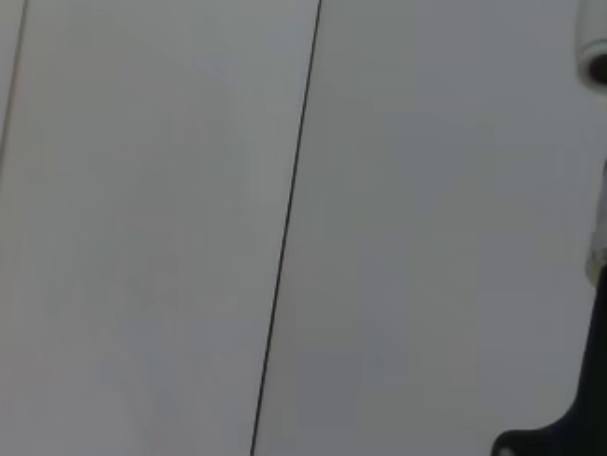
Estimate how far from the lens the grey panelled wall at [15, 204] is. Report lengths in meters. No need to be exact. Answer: Maybe 0.60 m.
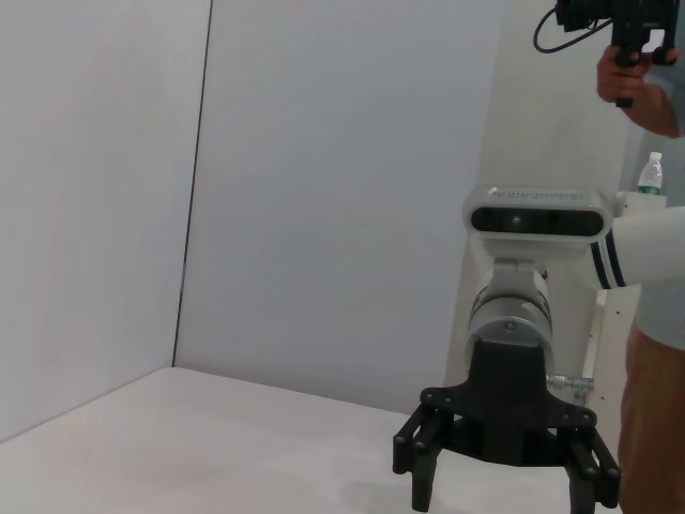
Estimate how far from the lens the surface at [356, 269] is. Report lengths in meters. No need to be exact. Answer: Maybe 0.88 m.
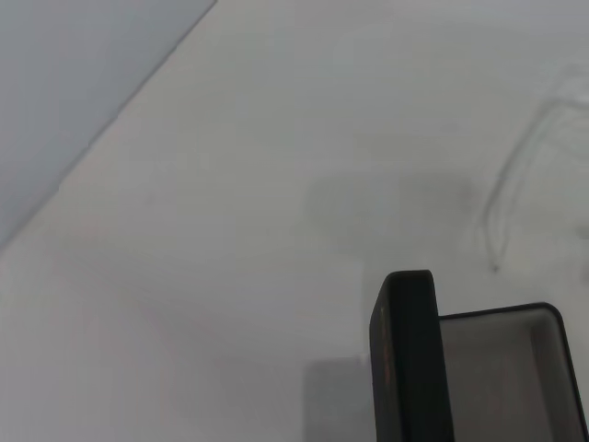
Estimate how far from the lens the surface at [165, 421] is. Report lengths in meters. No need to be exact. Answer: Maybe 0.31 m.
